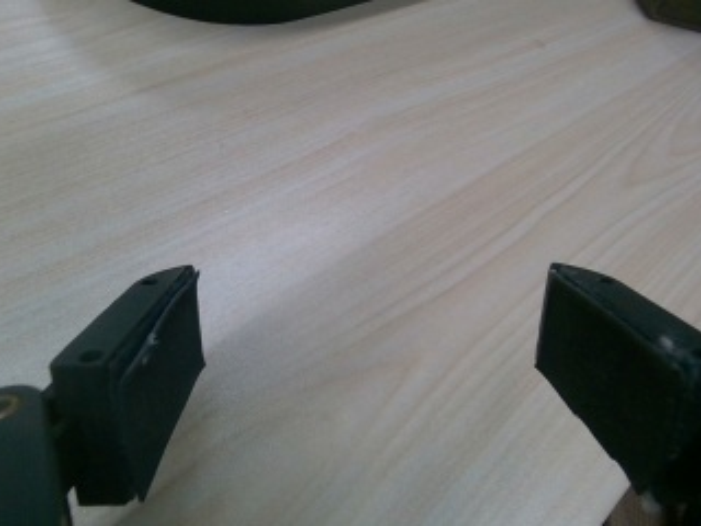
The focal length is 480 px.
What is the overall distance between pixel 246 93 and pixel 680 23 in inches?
10.78

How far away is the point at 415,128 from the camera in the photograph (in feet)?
0.62

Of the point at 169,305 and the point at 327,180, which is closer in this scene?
the point at 169,305

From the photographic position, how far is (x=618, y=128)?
230mm

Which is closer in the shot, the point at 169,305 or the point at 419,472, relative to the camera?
the point at 169,305

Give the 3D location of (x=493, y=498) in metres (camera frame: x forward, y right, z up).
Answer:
(0.137, 0.041, -0.067)

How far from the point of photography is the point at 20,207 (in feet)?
0.41

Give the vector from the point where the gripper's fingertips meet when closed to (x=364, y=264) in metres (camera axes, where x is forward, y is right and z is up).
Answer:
(0.041, 0.001, 0.007)

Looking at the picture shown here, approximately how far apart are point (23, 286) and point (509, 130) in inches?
7.32

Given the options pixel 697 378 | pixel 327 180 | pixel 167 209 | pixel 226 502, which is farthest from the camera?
pixel 327 180

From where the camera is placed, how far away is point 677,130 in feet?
0.81

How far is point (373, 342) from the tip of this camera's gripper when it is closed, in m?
0.04

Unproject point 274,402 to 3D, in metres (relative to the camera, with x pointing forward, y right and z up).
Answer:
(0.128, -0.021, -0.038)

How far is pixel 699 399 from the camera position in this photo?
0.07 m

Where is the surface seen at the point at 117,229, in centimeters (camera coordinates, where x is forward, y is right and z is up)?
(13.3, -6.7, 1.0)

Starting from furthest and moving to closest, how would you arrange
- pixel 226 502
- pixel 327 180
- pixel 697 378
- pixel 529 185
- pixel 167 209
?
pixel 529 185, pixel 327 180, pixel 167 209, pixel 226 502, pixel 697 378

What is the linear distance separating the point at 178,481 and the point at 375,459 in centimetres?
5.2

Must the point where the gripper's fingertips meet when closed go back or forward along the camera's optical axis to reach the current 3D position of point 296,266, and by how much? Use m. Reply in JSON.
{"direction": "forward", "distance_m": 0.033}

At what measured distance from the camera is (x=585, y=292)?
0.281 ft

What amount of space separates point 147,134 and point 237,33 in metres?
0.06

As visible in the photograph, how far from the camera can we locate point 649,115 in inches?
9.59

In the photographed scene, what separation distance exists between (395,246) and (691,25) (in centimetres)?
26.5

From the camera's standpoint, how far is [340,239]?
0.16 meters

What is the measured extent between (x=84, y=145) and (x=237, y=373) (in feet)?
0.28

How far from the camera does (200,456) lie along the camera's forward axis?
11.7 cm

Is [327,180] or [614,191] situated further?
[614,191]

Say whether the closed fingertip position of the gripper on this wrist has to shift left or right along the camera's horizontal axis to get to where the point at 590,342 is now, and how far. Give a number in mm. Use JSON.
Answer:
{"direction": "right", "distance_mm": 38}
